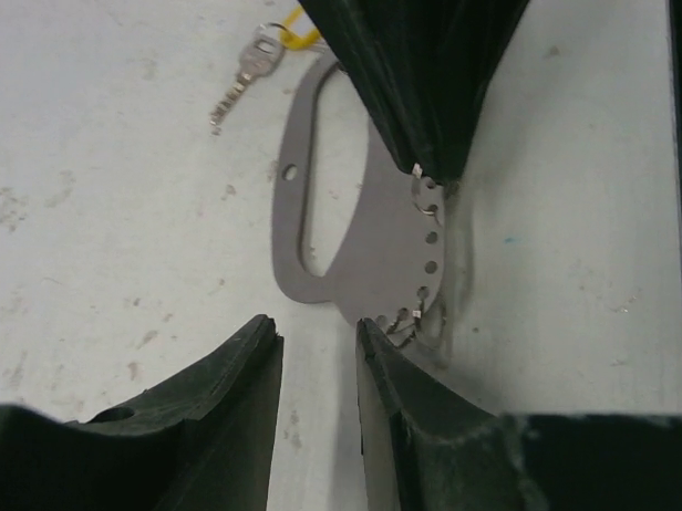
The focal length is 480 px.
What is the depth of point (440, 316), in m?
0.17
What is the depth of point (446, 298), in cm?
17.4
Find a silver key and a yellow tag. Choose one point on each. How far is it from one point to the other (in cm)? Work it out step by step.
Silver key: pixel (259, 58), depth ~ 24.5 cm
Yellow tag: pixel (299, 35), depth ~ 23.8 cm
Gap in the image plane ~ 2.2 cm
Depth gap = 24.5 - 23.8 = 0.7 cm
Total distance = sqrt(gap in the image plane**2 + depth gap**2) = sqrt(2.2**2 + 0.7**2) = 2.3 cm
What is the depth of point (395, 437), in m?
0.06
